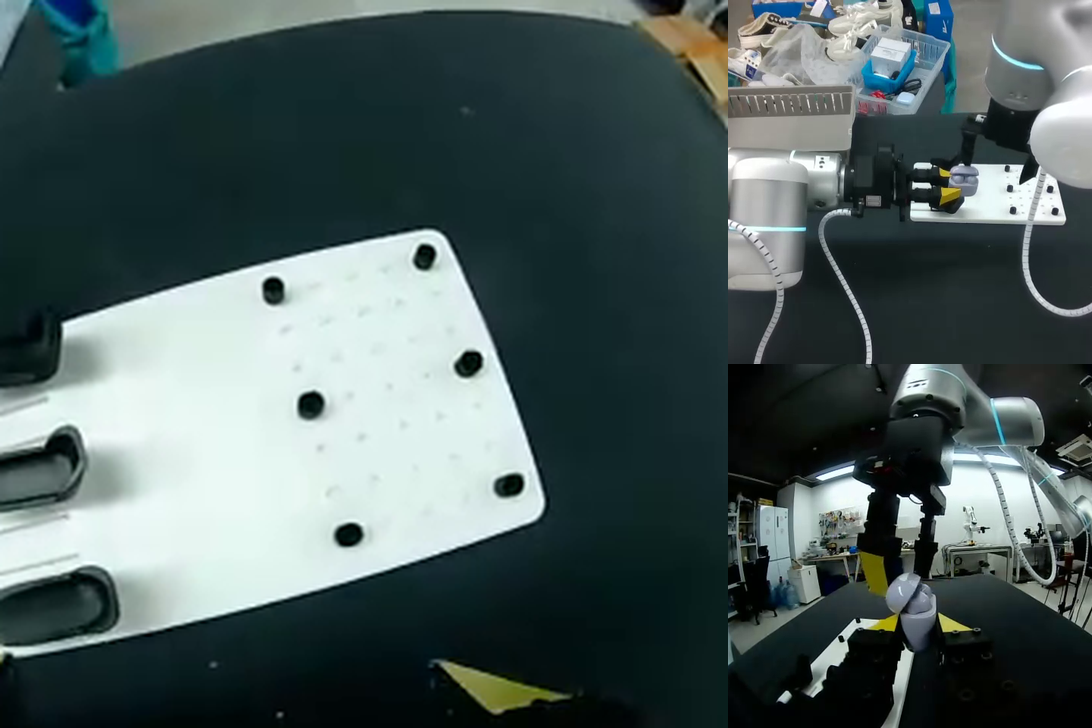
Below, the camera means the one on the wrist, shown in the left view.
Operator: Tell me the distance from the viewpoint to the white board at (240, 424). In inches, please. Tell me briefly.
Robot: The white board at (240, 424) appears at a camera distance of 9.8 in.
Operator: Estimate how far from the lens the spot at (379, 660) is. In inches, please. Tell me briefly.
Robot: The range from the camera to the spot at (379, 660) is 9.0 in.
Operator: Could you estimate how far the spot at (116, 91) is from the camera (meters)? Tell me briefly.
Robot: In camera coordinates, the spot at (116, 91) has a depth of 0.326 m.
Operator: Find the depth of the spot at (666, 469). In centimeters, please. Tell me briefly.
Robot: Relative to the camera, the spot at (666, 469) sits at a depth of 28.7 cm.
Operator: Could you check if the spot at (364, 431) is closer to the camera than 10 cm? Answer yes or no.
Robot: No
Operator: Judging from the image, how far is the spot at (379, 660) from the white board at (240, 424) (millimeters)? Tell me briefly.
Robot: From the spot at (379, 660) to the white board at (240, 424) it is 129 mm.
